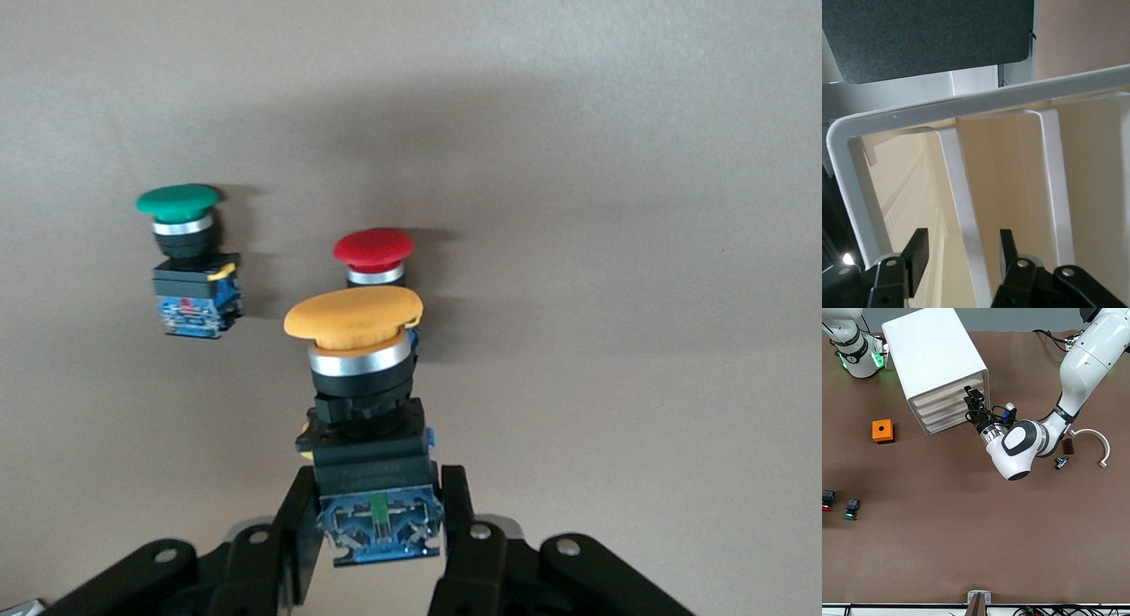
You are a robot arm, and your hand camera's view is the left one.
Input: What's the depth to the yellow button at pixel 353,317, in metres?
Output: ~0.144 metres
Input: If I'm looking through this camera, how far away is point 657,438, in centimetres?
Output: ~28.2 centimetres
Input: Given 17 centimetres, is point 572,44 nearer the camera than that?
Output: No
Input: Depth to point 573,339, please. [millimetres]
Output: ~266 millimetres
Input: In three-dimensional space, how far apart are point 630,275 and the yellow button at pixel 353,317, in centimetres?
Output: ~16.3 centimetres
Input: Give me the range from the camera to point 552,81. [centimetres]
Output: ~21.8 centimetres
